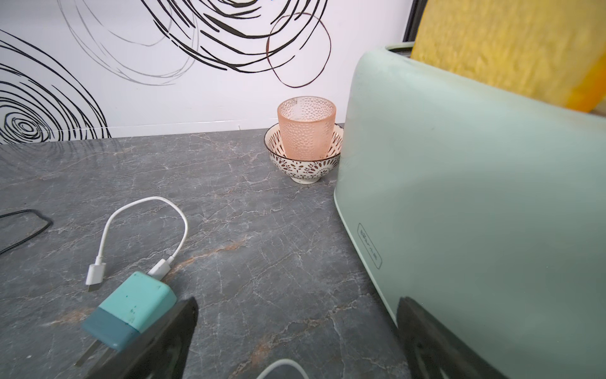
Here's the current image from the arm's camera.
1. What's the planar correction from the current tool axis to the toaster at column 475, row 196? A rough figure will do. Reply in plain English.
Depth aside, aligning with the toaster at column 475, row 196 needs a move of 8 centimetres right and 4 centimetres up.
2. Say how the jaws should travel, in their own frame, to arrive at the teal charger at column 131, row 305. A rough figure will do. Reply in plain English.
In the tool frame, the offset from the fingertips to the teal charger at column 131, row 305 is 13 centimetres left, 6 centimetres down and 4 centimetres forward.
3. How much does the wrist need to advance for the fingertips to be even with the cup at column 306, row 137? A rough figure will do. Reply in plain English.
The forward offset of the cup at column 306, row 137 from the gripper's fingertips along the tool axis is 19 centimetres.
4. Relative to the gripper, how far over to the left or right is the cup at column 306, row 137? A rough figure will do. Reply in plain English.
The lateral move that lines the hand up with the cup at column 306, row 137 is 1 centimetre right.
